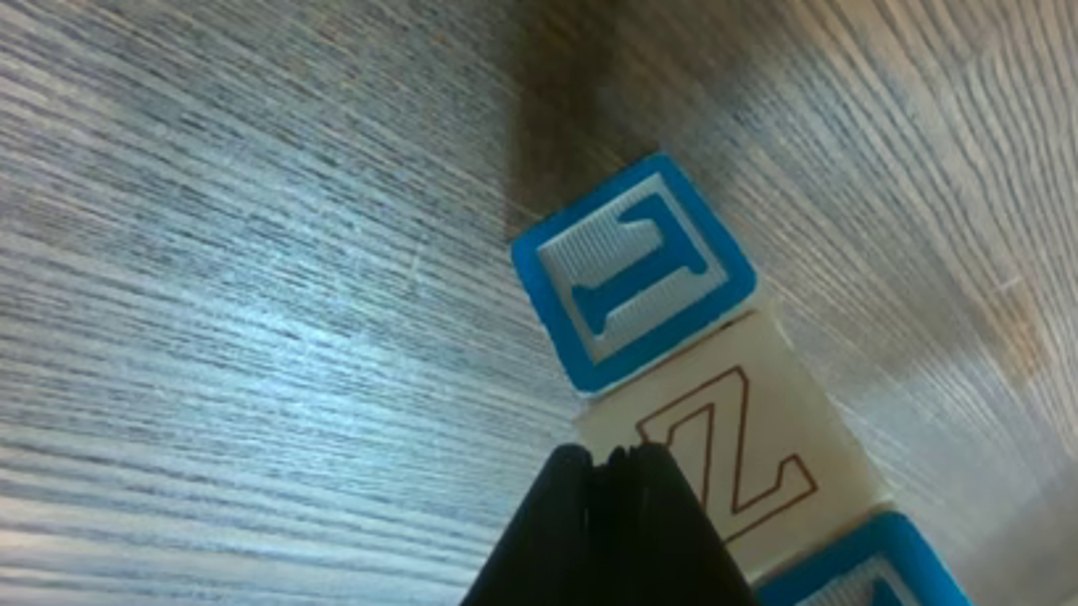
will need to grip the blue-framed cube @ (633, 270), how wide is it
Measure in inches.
About 1.1 inches across.

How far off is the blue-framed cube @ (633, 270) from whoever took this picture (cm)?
It's about 12.1 centimetres away.

